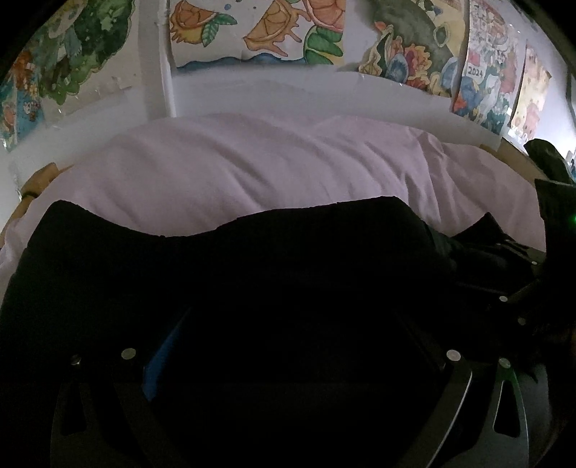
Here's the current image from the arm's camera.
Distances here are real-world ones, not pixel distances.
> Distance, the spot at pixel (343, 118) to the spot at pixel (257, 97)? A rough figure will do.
14 cm or so.
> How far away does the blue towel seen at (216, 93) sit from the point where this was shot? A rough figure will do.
I don't see any blue towel in this image.
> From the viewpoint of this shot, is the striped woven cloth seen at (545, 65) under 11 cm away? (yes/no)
I can't tell, because I don't see any striped woven cloth.
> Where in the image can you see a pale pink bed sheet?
(251, 172)
